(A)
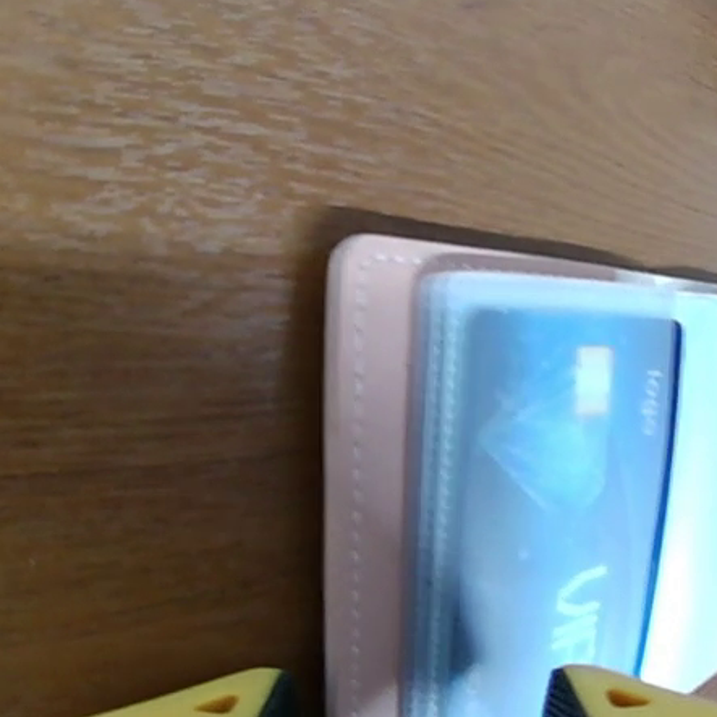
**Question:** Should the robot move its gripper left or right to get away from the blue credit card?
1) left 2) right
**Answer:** 1

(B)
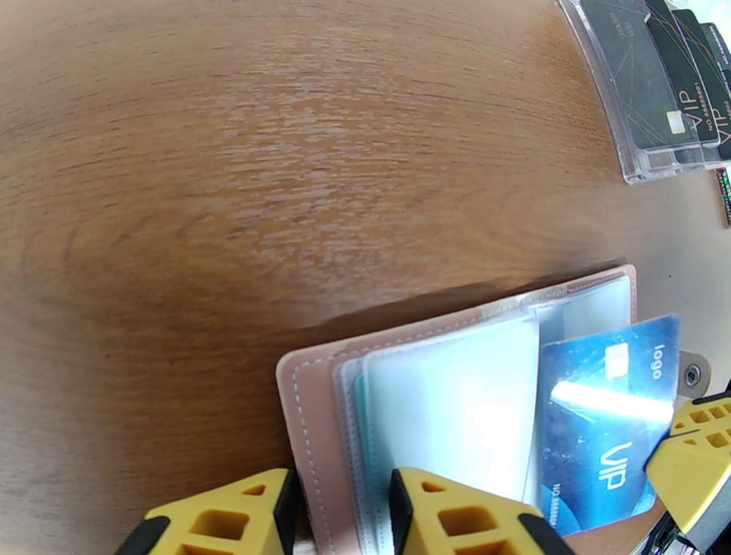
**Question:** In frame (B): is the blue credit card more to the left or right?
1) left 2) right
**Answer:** 2

